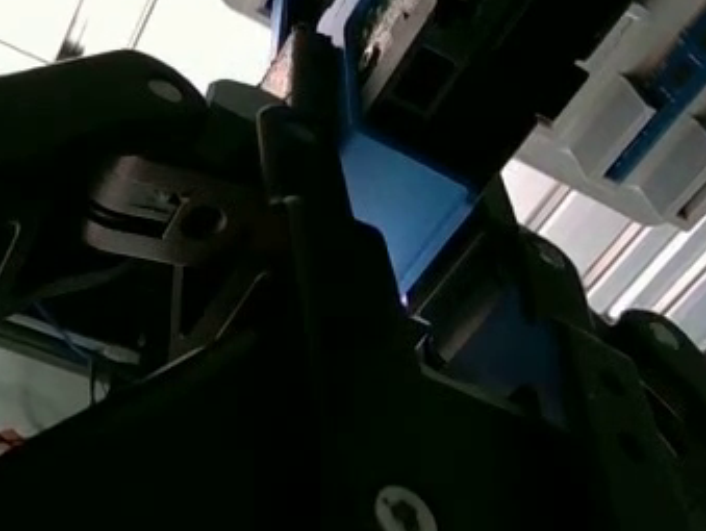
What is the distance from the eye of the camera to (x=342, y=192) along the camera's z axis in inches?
4.03

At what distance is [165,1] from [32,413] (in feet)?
4.07

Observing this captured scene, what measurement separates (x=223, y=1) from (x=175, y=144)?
0.19m

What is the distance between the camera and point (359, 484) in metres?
0.07

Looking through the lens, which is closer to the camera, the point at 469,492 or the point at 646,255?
the point at 469,492

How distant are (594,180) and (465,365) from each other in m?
0.20

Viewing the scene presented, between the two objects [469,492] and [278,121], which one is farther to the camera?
[278,121]

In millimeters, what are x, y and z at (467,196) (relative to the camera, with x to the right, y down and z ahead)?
(17, -11, 126)

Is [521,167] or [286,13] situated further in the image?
[521,167]

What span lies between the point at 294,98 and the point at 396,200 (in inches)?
0.87

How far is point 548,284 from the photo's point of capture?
0.12m

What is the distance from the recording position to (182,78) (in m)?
0.11

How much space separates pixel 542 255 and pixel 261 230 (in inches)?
1.86

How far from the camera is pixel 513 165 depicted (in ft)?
1.09

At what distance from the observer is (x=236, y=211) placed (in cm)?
10.9

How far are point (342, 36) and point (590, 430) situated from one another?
3.51 inches

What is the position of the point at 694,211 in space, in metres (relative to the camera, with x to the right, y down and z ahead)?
(0.129, -0.021, 0.317)

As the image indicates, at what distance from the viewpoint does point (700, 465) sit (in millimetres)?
106

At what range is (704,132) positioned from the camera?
31.1cm

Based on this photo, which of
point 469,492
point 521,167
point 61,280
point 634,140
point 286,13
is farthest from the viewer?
point 521,167

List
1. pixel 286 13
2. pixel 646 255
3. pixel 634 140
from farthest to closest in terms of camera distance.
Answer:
pixel 646 255 > pixel 634 140 > pixel 286 13

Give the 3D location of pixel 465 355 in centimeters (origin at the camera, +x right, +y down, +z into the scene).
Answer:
(1.6, 1.3, 12.2)

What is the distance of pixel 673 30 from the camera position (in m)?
0.29
